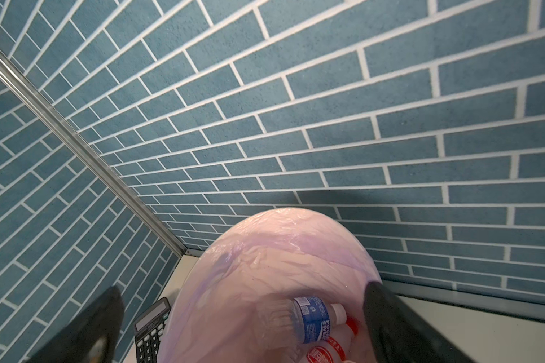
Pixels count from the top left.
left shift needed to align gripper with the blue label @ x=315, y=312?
Nope.
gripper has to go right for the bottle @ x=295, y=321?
Yep.
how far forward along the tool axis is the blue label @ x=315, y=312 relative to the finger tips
Around 19.6 cm.
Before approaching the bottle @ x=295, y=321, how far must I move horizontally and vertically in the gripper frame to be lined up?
Right 9.8 cm and down 33.6 cm.
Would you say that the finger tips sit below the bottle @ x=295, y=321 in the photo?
Nope.
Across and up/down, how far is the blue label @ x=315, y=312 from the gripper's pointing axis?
Right 12.9 cm and down 32.0 cm.
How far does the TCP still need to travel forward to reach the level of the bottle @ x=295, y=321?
Around 19.2 cm.
